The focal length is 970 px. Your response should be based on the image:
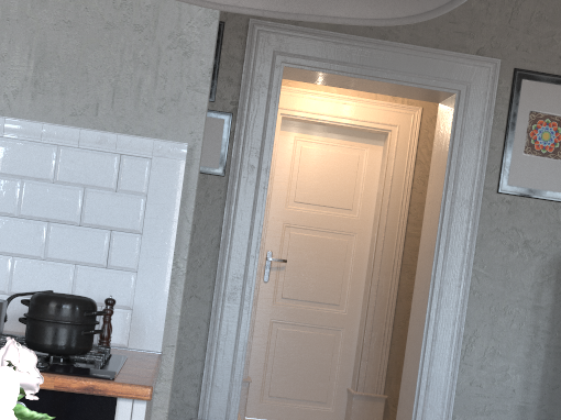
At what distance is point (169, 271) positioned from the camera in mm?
3063

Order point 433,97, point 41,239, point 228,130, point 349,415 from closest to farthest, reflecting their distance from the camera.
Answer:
point 41,239
point 228,130
point 433,97
point 349,415

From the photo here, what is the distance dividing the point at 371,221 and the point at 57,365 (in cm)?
496

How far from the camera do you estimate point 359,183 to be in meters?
7.17

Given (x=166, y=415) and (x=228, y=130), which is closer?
(x=166, y=415)

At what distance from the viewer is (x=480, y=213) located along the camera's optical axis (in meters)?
5.22

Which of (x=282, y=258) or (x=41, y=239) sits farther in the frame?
(x=282, y=258)

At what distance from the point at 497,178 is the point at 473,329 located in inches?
32.4

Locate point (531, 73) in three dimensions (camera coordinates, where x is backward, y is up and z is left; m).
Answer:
(-5.26, 0.73, -1.35)

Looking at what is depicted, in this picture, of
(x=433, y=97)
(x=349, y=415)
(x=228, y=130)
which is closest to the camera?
(x=228, y=130)

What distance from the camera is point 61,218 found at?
3037 millimetres

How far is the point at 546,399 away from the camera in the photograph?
522cm

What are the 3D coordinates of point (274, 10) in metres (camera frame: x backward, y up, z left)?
(-1.05, 0.21, 0.01)

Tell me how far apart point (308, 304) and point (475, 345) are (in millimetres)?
2094

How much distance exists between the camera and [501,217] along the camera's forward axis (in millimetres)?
5229

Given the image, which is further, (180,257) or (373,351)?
(373,351)

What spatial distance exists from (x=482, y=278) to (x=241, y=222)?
1331 millimetres

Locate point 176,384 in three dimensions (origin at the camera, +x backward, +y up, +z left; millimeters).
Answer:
(-5042, -908, 542)

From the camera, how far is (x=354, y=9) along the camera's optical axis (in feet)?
3.35

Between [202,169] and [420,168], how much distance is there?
7.90ft

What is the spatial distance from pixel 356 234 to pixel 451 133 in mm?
2046

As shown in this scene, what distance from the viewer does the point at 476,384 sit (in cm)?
518

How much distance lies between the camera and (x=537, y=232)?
524cm
